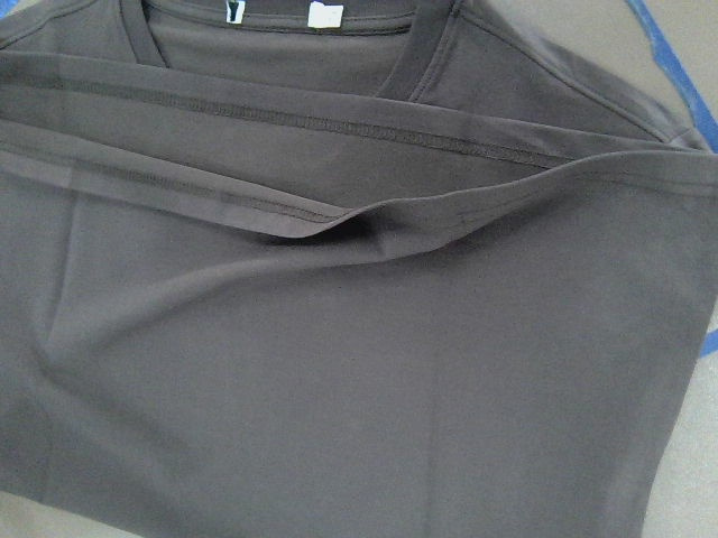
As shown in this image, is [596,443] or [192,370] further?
[192,370]

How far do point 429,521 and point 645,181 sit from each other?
0.774 ft

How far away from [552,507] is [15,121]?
0.419m

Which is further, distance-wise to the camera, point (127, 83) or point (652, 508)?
point (127, 83)

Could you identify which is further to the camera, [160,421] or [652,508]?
[160,421]

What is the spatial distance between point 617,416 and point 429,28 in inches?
9.44

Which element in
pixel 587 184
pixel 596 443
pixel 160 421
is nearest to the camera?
pixel 587 184

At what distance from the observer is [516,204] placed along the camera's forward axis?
286mm

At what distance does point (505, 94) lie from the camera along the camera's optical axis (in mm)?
278

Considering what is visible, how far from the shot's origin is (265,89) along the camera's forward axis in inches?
12.03

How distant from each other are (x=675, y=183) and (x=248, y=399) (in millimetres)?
279

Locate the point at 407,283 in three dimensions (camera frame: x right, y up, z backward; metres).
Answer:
(0.028, -0.009, -0.306)

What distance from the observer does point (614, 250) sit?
280 millimetres

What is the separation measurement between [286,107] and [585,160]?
170mm

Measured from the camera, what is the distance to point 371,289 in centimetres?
31.1

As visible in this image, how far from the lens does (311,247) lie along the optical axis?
0.315m

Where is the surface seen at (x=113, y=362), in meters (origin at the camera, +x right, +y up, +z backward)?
(-0.168, -0.065, -0.353)

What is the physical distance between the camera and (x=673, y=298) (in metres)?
0.277

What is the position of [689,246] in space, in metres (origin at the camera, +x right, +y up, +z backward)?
(0.173, 0.011, -0.272)

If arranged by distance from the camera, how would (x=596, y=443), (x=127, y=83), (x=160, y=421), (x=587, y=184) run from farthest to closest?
(x=160, y=421) → (x=127, y=83) → (x=596, y=443) → (x=587, y=184)

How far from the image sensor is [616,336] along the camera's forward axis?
28.7 cm

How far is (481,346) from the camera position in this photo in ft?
0.993

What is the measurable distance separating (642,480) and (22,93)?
17.71 inches
